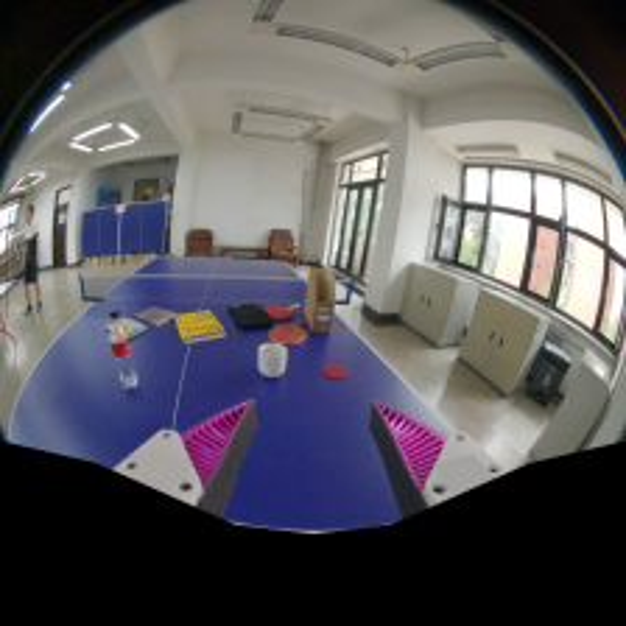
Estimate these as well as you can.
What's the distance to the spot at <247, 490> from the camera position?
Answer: 0.376 m
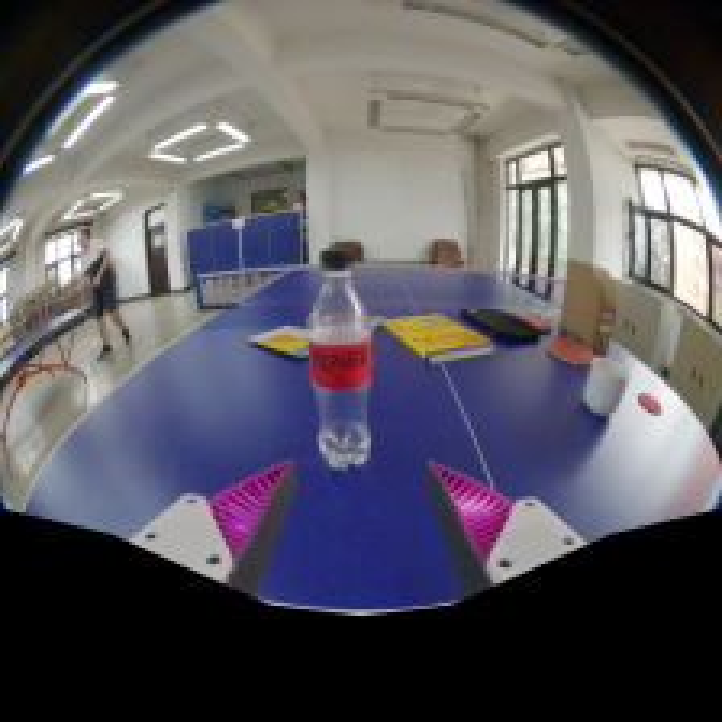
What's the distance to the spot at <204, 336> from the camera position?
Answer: 0.779 m
